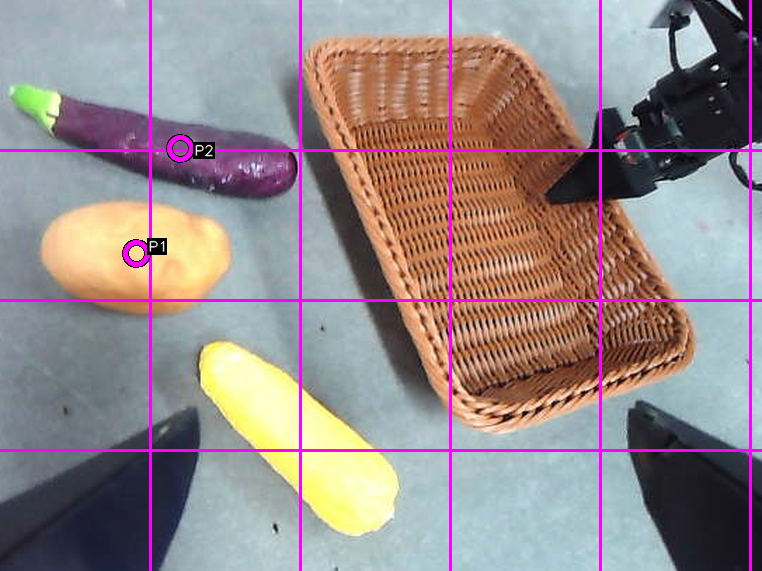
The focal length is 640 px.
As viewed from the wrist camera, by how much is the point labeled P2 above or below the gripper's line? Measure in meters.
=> 0.020 m up
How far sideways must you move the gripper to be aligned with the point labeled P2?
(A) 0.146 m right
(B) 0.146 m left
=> B
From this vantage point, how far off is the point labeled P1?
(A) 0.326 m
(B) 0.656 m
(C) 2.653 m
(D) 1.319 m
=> A
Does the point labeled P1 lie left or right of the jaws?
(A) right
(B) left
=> B
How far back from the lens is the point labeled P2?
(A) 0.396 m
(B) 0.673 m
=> A
